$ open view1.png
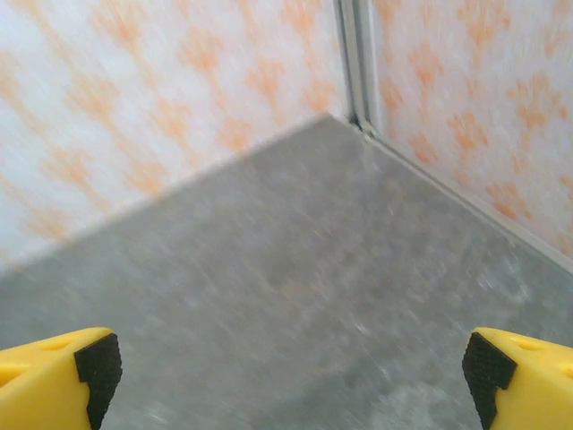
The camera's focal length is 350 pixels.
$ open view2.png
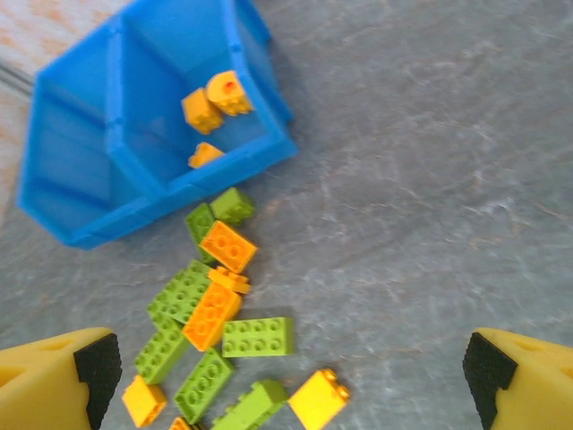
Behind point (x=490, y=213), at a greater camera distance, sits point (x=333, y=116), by 4 in.
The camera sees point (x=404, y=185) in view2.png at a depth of 12 in.
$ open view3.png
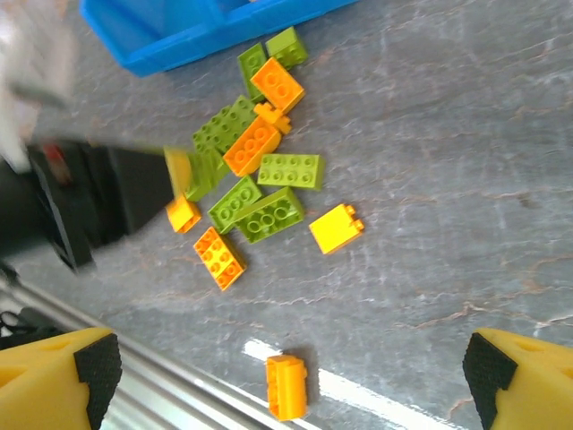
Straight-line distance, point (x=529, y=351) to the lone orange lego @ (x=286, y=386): 10 in.
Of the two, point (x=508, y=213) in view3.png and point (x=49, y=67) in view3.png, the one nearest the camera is point (x=49, y=67) in view3.png.
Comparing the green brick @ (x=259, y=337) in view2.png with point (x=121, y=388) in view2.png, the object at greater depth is point (x=121, y=388) in view2.png.
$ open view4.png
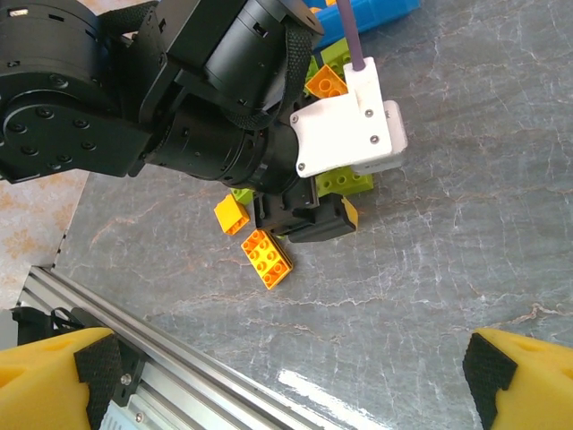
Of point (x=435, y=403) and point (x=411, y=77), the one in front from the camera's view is point (x=435, y=403).
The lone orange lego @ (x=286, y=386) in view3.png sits 12 in from the camera.
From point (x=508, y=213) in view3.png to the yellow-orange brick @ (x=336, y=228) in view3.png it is 5 in.
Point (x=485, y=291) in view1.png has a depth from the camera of 12 in.
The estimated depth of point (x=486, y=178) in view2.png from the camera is 11 in.
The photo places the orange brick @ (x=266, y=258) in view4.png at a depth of 14 in.
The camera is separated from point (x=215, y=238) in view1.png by 17 in.
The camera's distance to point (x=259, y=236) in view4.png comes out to 15 in.
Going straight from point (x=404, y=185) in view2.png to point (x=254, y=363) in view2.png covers 8 in.
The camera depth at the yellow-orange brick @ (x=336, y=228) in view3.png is 13 in.
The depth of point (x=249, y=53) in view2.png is 13 in.
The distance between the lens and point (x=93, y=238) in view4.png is 24 in.
